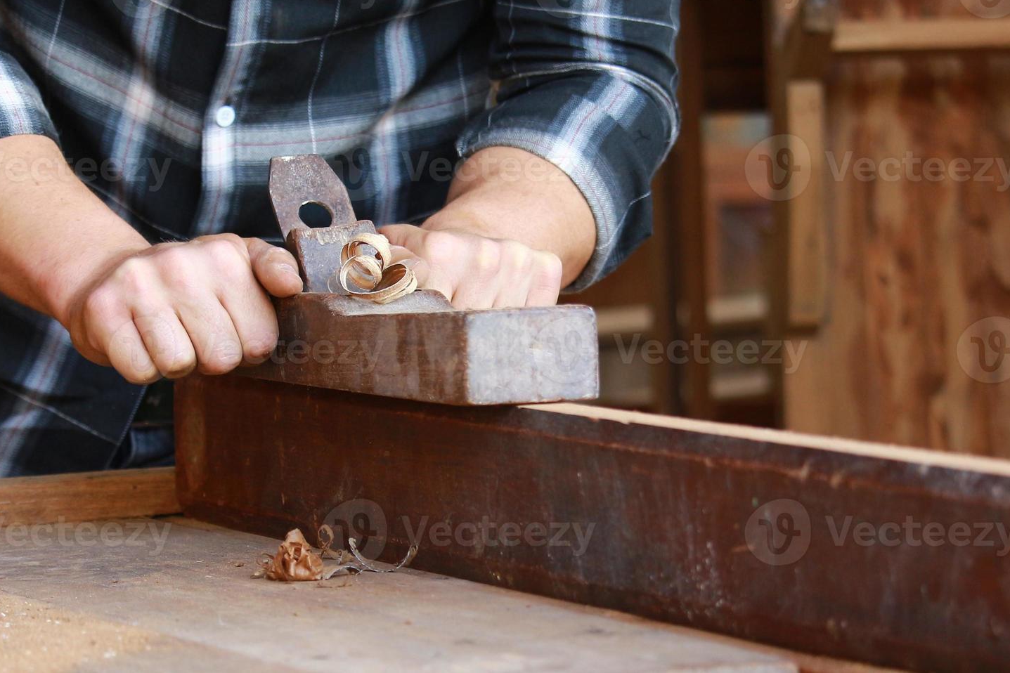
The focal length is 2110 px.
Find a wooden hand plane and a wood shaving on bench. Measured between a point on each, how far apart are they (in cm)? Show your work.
Wooden hand plane: pixel (409, 322), depth ≈ 98.5 cm
Wood shaving on bench: pixel (320, 560), depth ≈ 99.4 cm
Difference in the image plane ≈ 12.0 cm
Depth difference = 99.4 - 98.5 = 0.9 cm
Distance = √(difference in the image plane² + depth difference²) = √(12.0² + 0.9²) = 12.0 cm
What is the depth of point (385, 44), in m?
1.368
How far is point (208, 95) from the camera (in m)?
1.325
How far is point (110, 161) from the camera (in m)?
1.333
